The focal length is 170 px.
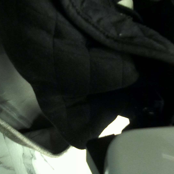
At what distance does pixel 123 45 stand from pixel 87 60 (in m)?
0.024

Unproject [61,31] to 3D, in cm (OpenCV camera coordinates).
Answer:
(-1.7, -3.6, 11.3)

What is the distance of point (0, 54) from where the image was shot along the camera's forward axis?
1.205 ft

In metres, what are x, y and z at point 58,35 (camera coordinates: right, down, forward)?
(-0.019, -0.034, 0.113)

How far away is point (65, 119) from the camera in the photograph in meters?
0.136

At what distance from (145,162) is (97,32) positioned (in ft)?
0.256

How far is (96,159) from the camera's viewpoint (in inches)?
3.47

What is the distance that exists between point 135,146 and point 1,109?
0.356 meters

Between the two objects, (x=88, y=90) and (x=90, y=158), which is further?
(x=88, y=90)

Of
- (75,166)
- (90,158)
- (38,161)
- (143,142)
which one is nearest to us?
(143,142)

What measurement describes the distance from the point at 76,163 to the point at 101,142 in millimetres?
387

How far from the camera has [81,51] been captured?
4.45 inches

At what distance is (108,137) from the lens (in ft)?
0.332

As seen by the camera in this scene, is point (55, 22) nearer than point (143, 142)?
No

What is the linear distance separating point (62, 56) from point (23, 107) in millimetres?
307

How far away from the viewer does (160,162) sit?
0.063 metres

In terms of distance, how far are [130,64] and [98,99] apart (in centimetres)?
3.5

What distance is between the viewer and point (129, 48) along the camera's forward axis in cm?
10.7

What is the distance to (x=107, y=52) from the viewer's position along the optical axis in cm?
11.2

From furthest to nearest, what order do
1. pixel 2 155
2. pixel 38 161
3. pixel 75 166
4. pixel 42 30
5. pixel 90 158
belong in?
pixel 75 166, pixel 38 161, pixel 2 155, pixel 42 30, pixel 90 158

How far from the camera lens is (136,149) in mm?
68

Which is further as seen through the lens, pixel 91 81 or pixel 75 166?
pixel 75 166

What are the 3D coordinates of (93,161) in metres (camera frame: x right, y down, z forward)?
(0.003, 0.038, 0.087)
